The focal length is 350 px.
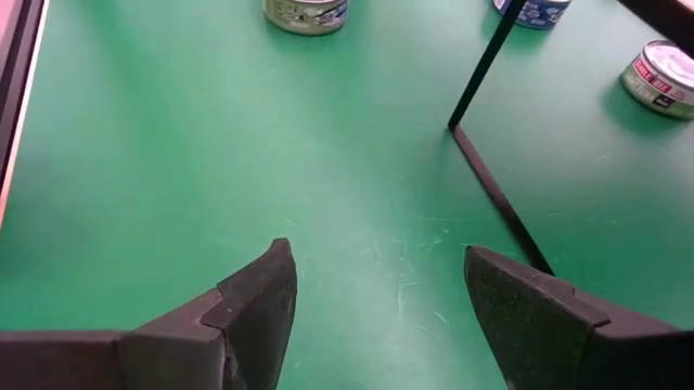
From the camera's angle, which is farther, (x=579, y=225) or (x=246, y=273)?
(x=579, y=225)

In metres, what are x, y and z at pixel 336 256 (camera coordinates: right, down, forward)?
(-0.009, 0.036, 0.211)

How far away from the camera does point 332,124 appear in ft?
0.897

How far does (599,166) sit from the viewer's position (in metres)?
0.290

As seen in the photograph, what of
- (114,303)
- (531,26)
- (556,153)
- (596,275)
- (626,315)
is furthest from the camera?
(531,26)

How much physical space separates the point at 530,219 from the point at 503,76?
167mm

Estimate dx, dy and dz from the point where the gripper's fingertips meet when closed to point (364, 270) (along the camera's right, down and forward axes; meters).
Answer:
(-0.003, 0.025, 0.100)

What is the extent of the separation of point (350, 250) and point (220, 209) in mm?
84

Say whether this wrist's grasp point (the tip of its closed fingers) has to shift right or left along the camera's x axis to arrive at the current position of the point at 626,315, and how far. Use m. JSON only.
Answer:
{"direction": "right", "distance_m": 0.038}

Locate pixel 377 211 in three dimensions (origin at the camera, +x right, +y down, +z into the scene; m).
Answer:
(0.017, 0.010, 0.233)

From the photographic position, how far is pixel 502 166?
0.274 m

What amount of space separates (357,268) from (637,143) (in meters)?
0.290

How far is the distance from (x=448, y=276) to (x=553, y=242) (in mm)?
85

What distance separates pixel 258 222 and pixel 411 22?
28.5 cm

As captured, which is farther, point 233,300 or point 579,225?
point 579,225

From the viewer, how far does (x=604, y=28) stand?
435mm

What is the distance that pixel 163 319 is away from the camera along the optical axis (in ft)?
0.201

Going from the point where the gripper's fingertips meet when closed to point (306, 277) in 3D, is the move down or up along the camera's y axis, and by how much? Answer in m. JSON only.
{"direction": "down", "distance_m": 0.028}

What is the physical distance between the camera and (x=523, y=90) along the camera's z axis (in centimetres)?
33.6

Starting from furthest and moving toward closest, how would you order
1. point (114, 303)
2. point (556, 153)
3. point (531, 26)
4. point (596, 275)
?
1. point (531, 26)
2. point (556, 153)
3. point (596, 275)
4. point (114, 303)

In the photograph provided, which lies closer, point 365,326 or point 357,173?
point 365,326

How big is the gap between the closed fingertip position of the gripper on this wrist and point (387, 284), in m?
0.102

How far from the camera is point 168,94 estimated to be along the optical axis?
26.6 cm

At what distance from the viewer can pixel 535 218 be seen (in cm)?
24.9

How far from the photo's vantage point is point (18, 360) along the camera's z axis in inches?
1.35

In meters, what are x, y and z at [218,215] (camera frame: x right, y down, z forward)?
(-0.082, 0.011, 0.215)
